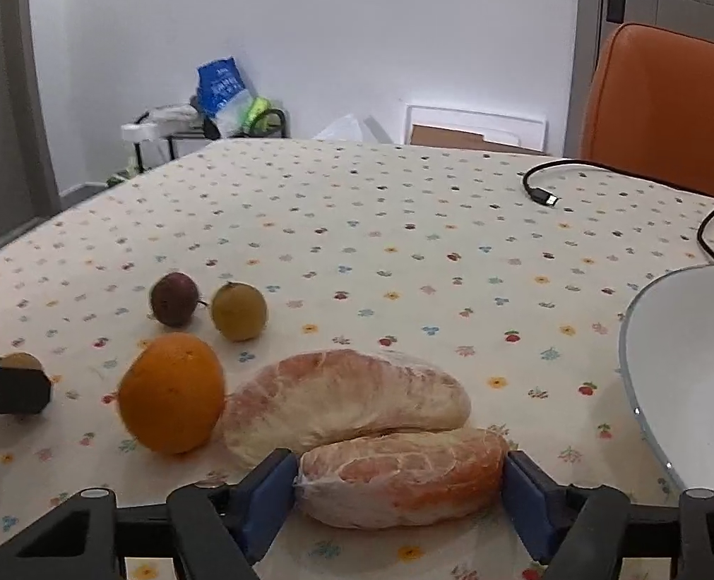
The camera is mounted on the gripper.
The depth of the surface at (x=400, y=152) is 49 centimetres.
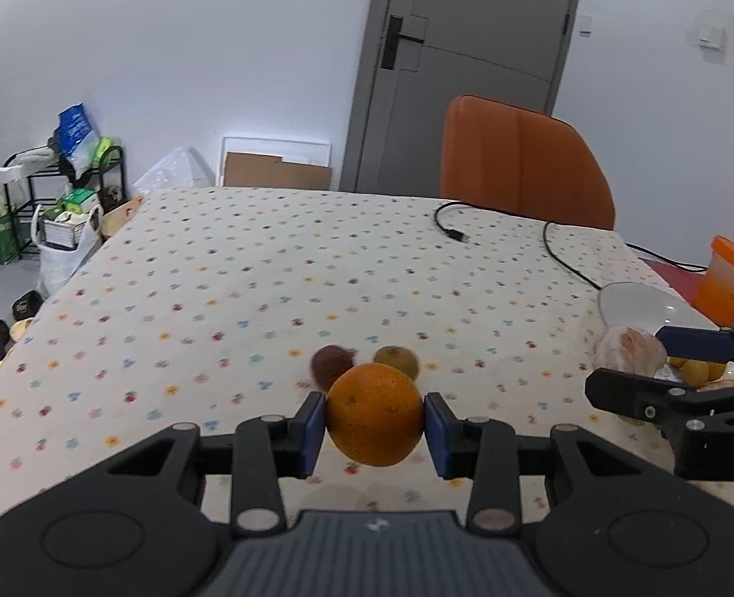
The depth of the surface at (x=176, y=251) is 33 centimetres.
